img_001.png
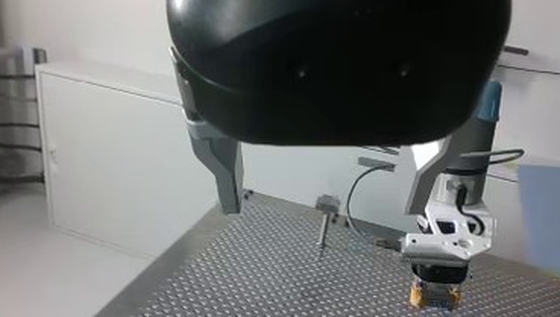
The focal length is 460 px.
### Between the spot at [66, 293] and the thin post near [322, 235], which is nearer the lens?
the thin post near [322, 235]

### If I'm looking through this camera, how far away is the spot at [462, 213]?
1.8 feet

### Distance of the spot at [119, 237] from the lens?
6.4 feet

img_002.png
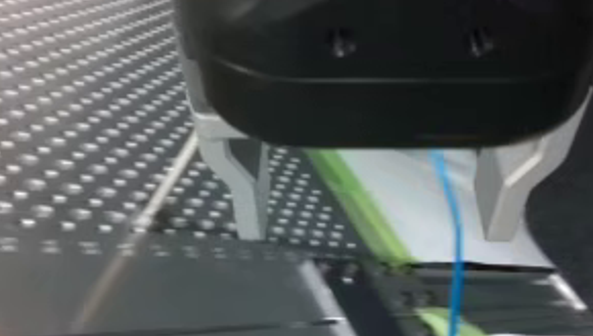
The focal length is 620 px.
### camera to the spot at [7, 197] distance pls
1.0 feet

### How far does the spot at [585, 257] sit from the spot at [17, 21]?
2.0 feet

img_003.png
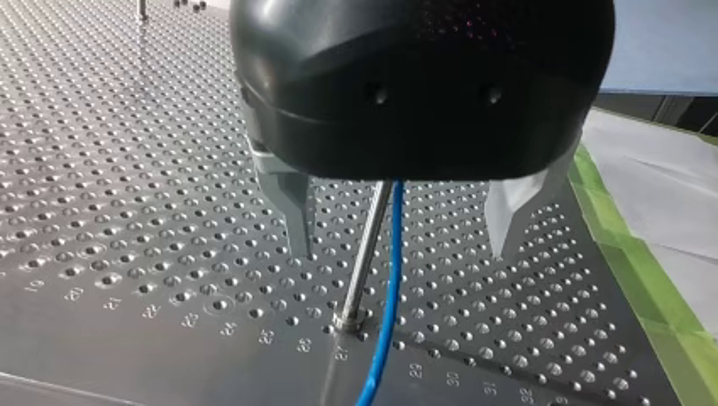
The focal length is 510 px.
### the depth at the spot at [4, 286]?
0.8 feet

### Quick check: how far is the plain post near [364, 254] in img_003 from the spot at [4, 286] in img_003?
0.6 feet

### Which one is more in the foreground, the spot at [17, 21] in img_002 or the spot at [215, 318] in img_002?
the spot at [215, 318] in img_002

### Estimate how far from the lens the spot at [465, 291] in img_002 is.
1.8 feet

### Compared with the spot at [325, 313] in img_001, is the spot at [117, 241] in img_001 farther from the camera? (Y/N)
Y

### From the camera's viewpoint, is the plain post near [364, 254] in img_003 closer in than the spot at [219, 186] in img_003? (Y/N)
Y

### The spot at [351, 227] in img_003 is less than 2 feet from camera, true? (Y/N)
Y

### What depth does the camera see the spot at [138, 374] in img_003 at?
0.8 feet

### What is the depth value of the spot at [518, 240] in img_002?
2.4 feet

